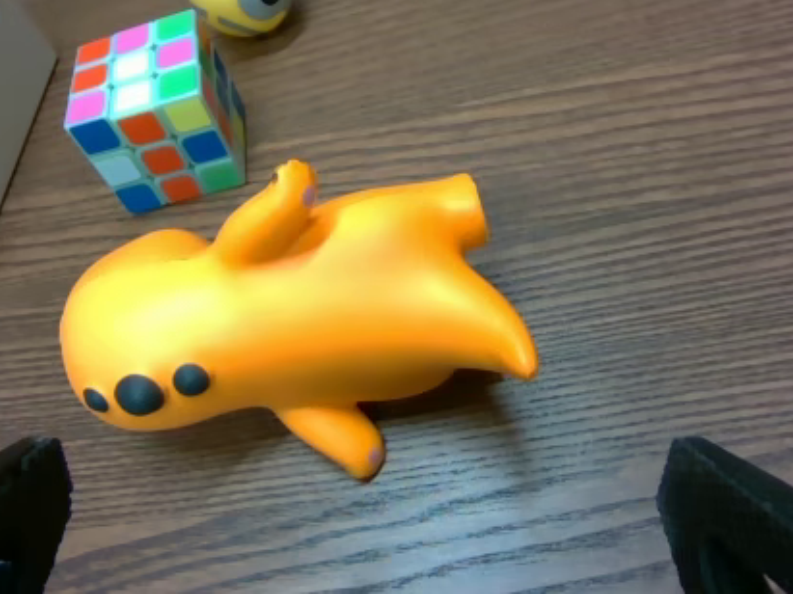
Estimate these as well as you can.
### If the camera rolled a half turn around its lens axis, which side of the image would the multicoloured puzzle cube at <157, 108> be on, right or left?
right

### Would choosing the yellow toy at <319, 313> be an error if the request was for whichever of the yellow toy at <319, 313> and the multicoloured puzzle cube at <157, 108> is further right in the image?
no

